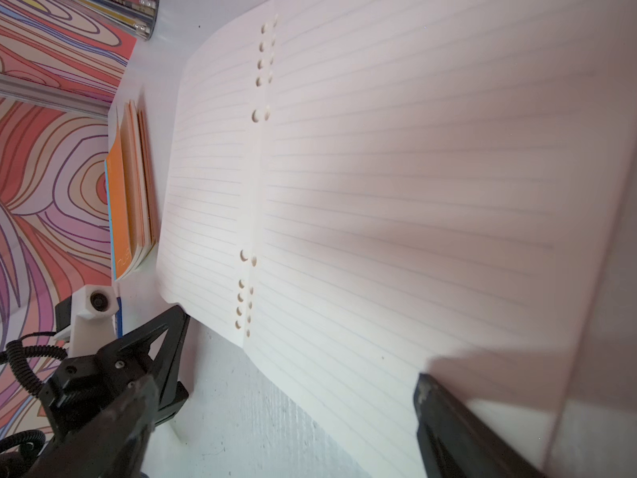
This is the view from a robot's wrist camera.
Query: The spot at 563,16 is how far from the spot at 164,121 in centimetres?
Result: 36.1
Query: Which is closer: the spot at 283,433, the spot at 16,102?
Result: spot at 283,433
Query: need distance the spot at 385,185 to the spot at 355,91
[centimetres]
Result: 4.1
Query: What is the Euclidean distance between the spot at 478,199 and the spot at 16,102 in centimetres?
Result: 92.9
